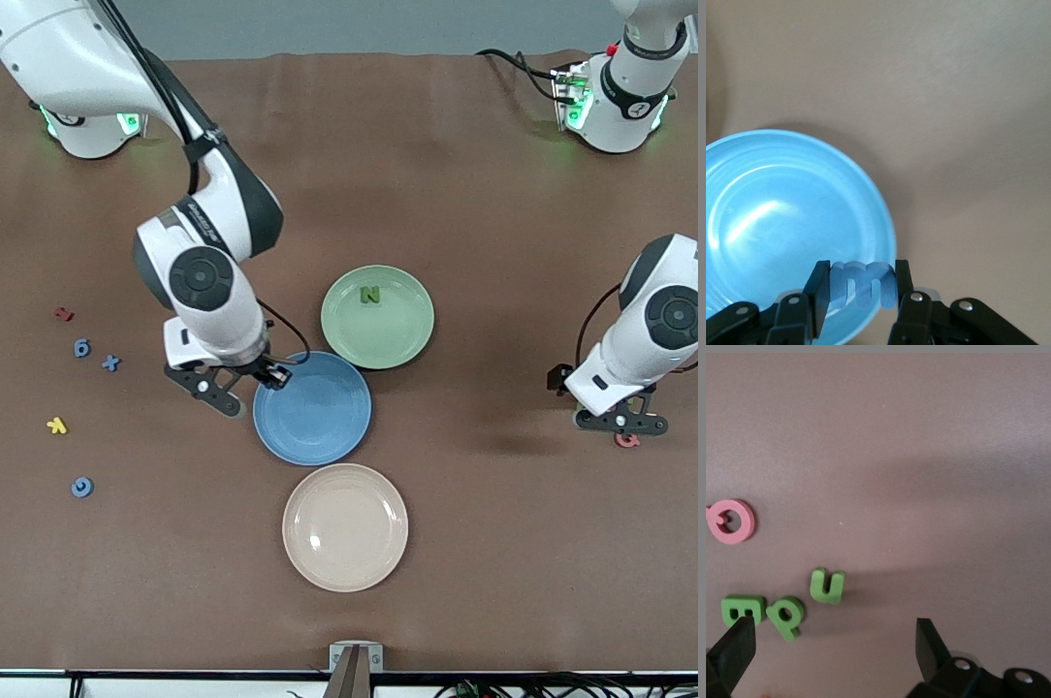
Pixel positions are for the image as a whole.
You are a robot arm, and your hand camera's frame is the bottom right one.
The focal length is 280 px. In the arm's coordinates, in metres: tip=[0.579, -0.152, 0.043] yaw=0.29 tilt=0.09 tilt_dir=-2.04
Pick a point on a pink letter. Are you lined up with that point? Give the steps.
Pink letter: pixel (730, 522)
Where the gripper would land: (843, 599)
Offset right in the picture ≈ -0.083 m
Offset up in the picture ≈ 0.061 m
Picture right, in the arm's axes = (cos(yaw), sin(yaw)) = (cos(0.29), sin(0.29)) = (0.958, 0.286)
Picture up, in the arm's axes = (-sin(yaw), cos(yaw)) = (-0.286, 0.958)
Move = offset right · picture right + offset up · picture up = -0.083 · (0.958, 0.286) + 0.061 · (-0.286, 0.958) = (-0.097, 0.035) m
Goal = tip + move = (0.579, -0.152) + (-0.097, 0.035) = (0.482, -0.117) m
Distance to move = √((-0.097)² + 0.035²) = 0.103 m
Lined up (within 0.02 m)? 0.103 ≥ 0.02, so no
